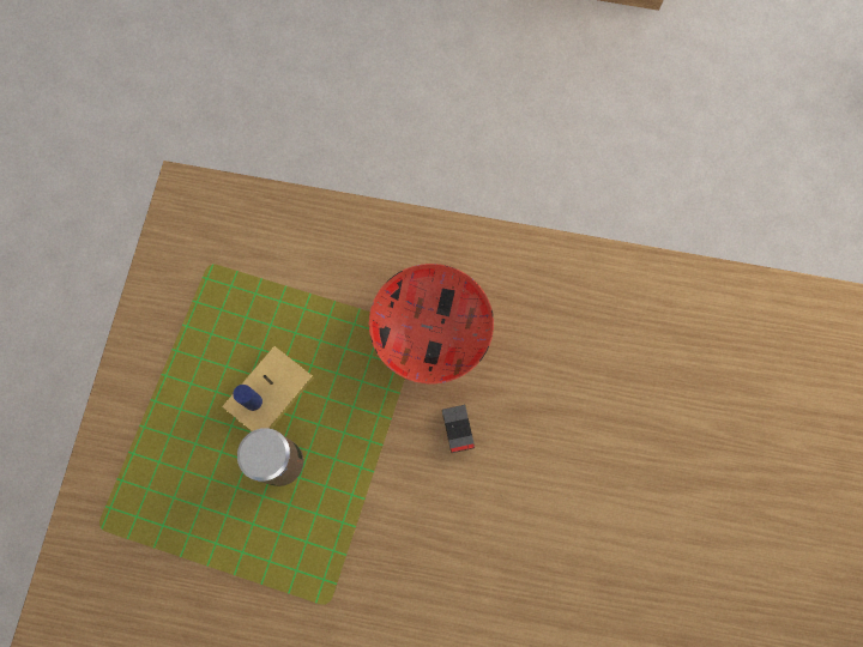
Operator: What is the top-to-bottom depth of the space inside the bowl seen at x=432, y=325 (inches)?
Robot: 2.0 inches.
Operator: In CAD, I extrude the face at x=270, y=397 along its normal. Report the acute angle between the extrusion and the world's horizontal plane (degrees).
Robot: 90°.
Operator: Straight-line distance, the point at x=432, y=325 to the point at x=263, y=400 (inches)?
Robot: 10.5 inches.
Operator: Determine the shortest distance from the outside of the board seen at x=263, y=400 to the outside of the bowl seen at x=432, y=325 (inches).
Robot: 4.0 inches.
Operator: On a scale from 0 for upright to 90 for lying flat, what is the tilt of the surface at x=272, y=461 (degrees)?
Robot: 90°.
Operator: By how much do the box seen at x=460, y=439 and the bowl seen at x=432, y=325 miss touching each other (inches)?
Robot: 1.8 inches.
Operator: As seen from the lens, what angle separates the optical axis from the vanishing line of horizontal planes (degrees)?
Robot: 74°.
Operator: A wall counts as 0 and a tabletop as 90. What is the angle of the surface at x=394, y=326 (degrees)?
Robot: 53°.
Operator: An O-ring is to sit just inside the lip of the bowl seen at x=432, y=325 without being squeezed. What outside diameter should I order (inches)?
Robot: 6.8 inches.
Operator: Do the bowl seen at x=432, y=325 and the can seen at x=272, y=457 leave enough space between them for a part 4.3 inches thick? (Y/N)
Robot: Y.
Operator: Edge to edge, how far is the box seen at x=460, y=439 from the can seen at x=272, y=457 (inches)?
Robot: 8.1 inches.
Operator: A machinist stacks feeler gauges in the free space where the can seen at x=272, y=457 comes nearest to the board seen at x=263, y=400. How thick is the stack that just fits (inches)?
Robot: 0.4 inches.
